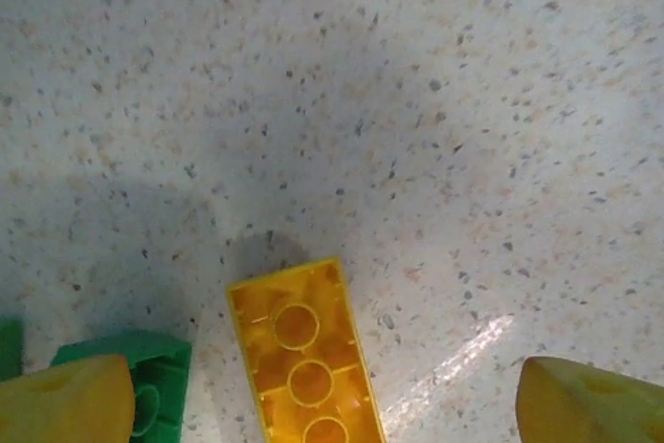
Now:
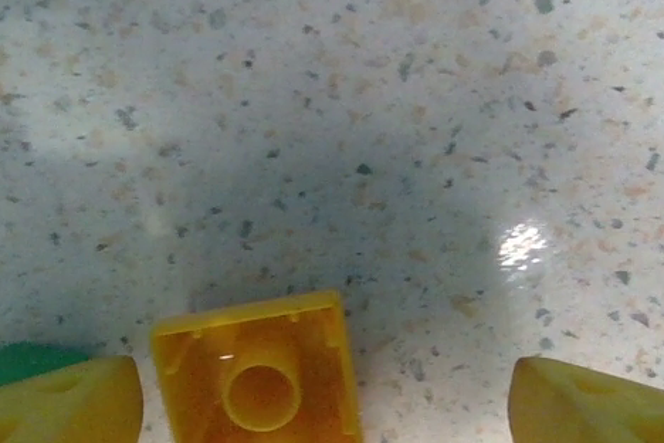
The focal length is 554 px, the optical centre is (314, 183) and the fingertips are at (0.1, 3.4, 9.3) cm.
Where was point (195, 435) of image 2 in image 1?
[257, 357]
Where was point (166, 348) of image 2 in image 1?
[236, 298]
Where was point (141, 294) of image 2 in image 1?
[203, 287]
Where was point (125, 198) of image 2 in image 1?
[190, 222]
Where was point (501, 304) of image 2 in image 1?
[435, 271]
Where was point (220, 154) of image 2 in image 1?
[250, 189]
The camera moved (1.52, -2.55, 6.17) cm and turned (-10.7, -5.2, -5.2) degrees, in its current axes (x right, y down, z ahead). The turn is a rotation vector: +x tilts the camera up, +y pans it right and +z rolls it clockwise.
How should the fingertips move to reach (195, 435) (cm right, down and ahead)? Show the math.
Match in image 1: (257, 357)
Lens distortion: small
Without the rotation = (257, 357) rotated by (10.7, 5.2, 5.2) degrees = (299, 244)
Parallax in y = 244 − 435 = -191 px
Pixels from centre = 244 − 183 = 61 px
Depth = (focal length × move down − pixels from centre × move ahead) / parallax = (554 × (-2.55) − 61 × 6.17) / (-191) = (-1412.7 − 376.37) / (-191) = -1789.07 / (-191) = 9.4 cm
Right of the camera = (x − centre x) × depth / focal length = (195 − 314) × 9.4 / 554 = -2.0 cm
Down from the camera = (y − centre y) × depth / focal length = (435 − 183) × 9.4 / 554 = 4.3 cm
Offset = (right, down, depth) − fingertips = (-2.0, 4.3, 9.4) − (0.1, 3.4, 9.3) = (-2.1, 0.9, 0.1) cm
Between the fingers? maybe
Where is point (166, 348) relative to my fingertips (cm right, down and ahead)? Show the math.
Match in image 1: (236, 298)
Lens distortion: small
Without the rotation = (236, 298) rotated by (10.7, 5.2, 5.2) degrees = (283, 187)
Parallax in y = 187 − 348 = -161 px
Pixels from centre = 187 − 183 = 4 px
Depth = (focal length × move down − pixels from centre × move ahead) / parallax = (554 × (-2.55) − 4 × 6.17) / (-161) = (-1412.7 − 24.68) / (-161) = -1437.38 / (-161) = 8.9 cm
Right of the camera = (x − centre x) × depth / focal length = (166 − 314) × 8.9 / 554 = -2.4 cm
Down from the camera = (y − centre y) × depth / focal length = (348 − 183) × 8.9 / 554 = 2.7 cm
Offset = (right, down, depth) − fingertips = (-2.4, 2.7, 8.9) − (0.1, 3.4, 9.3) = (-2.5, -0.7, -0.4) cm
Between the fingers? maybe
